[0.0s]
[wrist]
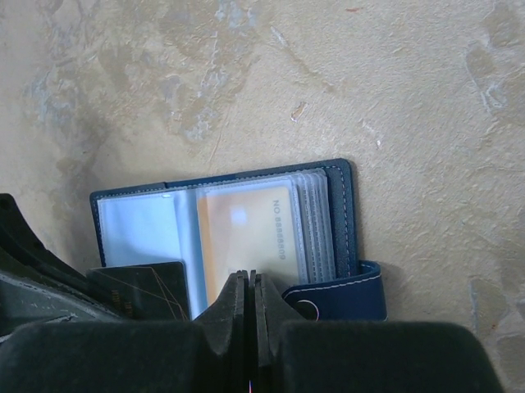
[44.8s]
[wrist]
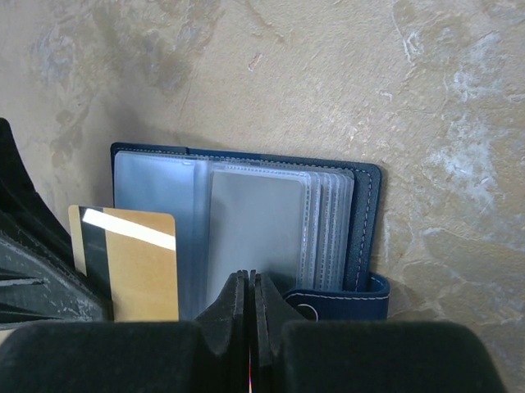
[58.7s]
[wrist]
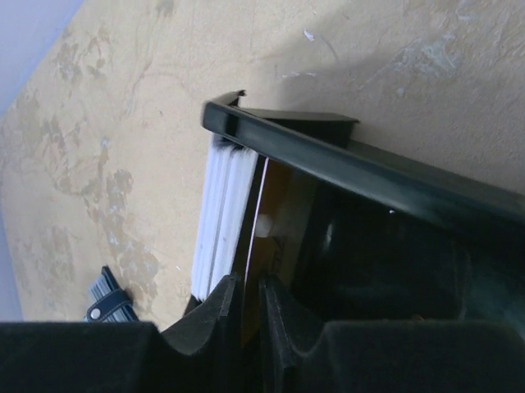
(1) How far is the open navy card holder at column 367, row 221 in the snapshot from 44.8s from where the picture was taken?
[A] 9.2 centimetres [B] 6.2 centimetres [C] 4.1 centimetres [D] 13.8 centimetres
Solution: [D]
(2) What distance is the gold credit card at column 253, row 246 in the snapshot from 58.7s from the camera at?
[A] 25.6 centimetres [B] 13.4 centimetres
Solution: [B]
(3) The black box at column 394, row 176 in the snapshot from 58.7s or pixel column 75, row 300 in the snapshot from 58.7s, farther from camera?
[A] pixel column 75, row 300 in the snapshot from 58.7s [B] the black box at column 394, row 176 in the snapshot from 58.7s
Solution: [A]
